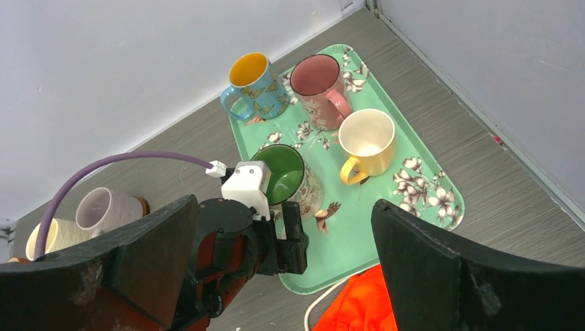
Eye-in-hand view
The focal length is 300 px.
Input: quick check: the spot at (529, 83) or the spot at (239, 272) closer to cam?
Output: Comparing how far the spot at (529, 83) and the spot at (239, 272) are from the camera, the nearer is the spot at (239, 272).
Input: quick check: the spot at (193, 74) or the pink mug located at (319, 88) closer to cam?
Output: Comparing how far the spot at (193, 74) and the pink mug located at (319, 88) are from the camera, the nearer is the pink mug located at (319, 88).
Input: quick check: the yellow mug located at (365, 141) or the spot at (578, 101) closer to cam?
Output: Comparing how far the yellow mug located at (365, 141) and the spot at (578, 101) are from the camera, the nearer is the spot at (578, 101).
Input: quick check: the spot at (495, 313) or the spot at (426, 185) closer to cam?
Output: Comparing how far the spot at (495, 313) and the spot at (426, 185) are from the camera, the nearer is the spot at (495, 313).
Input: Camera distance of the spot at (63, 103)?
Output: The camera sees the spot at (63, 103) at a depth of 64.3 centimeters.
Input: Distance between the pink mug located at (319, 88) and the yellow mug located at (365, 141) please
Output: The straight-line distance between the pink mug located at (319, 88) and the yellow mug located at (365, 141) is 12.1 centimeters.
